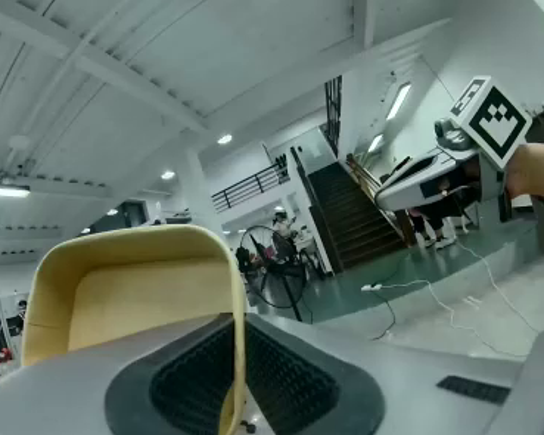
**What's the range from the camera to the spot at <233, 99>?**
Close to 244.8 centimeters.

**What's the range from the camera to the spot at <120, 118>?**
Close to 189.3 centimeters.

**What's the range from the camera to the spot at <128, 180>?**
Close to 293.1 centimeters.

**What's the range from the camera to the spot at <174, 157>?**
Close to 266.7 centimeters.

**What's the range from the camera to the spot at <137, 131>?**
Close to 223.7 centimeters.

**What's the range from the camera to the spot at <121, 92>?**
Close to 159.5 centimeters.

